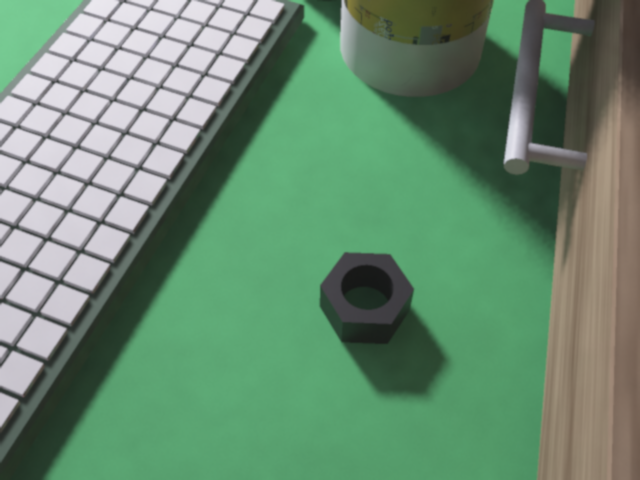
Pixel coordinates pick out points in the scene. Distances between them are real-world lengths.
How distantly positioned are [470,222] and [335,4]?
189 millimetres

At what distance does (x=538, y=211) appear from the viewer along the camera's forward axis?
1.404 ft

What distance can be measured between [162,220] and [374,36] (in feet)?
0.519

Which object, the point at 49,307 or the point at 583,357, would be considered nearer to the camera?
the point at 583,357

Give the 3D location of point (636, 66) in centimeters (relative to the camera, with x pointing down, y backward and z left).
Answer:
(-7.1, -32.8, -13.0)

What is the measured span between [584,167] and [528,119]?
0.111 ft

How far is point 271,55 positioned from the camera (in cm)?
47.7

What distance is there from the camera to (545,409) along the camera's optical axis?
0.340 metres

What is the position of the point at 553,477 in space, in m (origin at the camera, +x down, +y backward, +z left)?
(0.089, -0.300, -0.087)

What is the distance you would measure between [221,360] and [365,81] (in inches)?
7.83

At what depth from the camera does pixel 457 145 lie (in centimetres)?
45.4

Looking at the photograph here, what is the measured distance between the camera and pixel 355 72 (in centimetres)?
48.4

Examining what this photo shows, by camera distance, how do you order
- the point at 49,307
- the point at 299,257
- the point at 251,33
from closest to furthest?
the point at 49,307 < the point at 299,257 < the point at 251,33

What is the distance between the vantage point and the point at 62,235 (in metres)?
0.395

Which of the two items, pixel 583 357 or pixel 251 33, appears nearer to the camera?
pixel 583 357

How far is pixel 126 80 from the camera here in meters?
0.459

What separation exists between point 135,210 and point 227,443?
0.420 ft

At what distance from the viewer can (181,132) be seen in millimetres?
435

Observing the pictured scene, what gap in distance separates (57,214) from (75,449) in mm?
119

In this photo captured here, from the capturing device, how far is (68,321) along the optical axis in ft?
1.206

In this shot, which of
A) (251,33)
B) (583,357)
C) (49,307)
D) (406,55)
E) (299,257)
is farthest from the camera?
(251,33)

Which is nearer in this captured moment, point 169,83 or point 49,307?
point 49,307

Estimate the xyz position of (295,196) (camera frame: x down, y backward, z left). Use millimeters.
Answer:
(-23, -432, 13)
